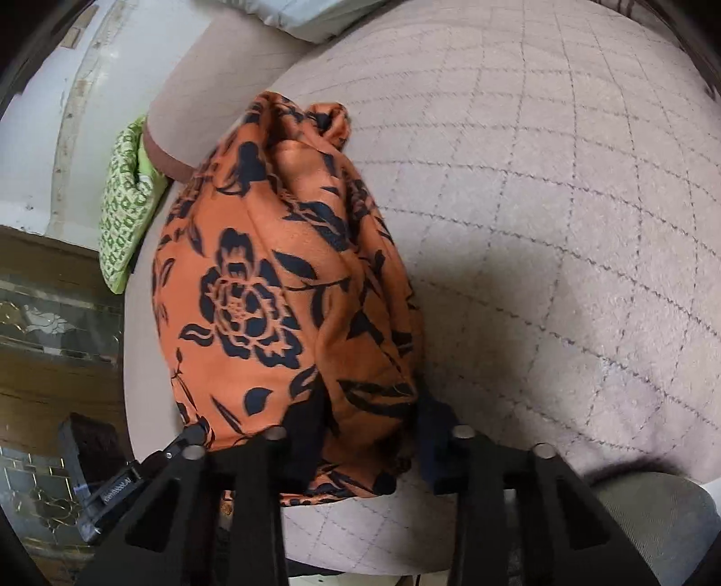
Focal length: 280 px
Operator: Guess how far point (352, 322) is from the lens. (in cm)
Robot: 10.0 centimeters
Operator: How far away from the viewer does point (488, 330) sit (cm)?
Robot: 10.8 centimeters
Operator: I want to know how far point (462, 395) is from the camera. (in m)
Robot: 0.110 meters
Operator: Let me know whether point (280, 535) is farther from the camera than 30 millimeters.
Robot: yes
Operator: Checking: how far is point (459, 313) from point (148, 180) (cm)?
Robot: 76.5 centimeters
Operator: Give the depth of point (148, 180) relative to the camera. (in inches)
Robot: 19.0 inches
